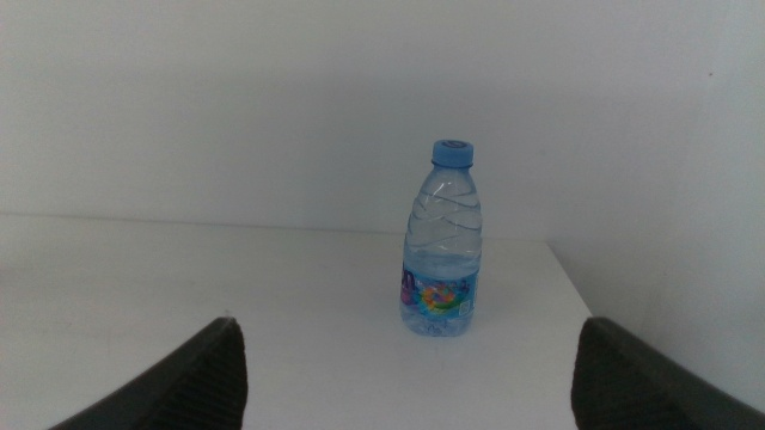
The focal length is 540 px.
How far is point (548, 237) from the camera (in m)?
0.671
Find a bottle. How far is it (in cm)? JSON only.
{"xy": [442, 244], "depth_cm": 43.6}
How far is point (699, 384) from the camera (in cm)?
8.7
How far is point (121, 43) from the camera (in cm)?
57.2
